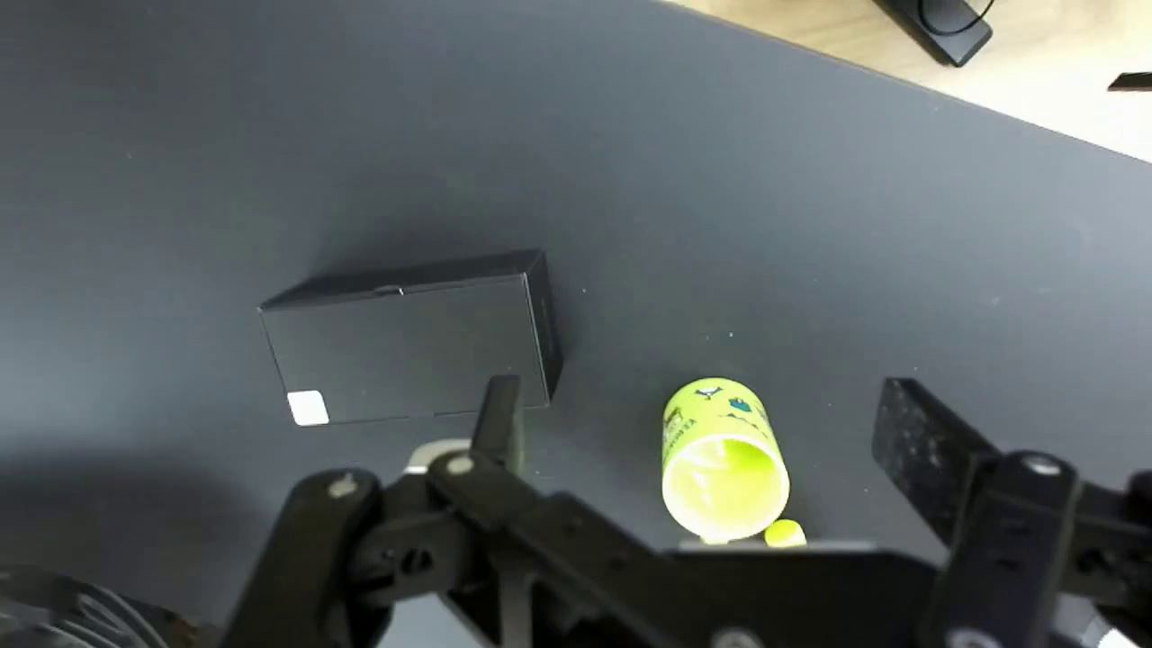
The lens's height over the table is 50.2cm.
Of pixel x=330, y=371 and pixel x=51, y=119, pixel x=330, y=371 is higher.
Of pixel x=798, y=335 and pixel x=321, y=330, pixel x=798, y=335 is lower.
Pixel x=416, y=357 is 7.7cm above the table.
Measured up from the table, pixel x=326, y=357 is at 7.7cm.
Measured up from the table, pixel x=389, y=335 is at 7.7cm.
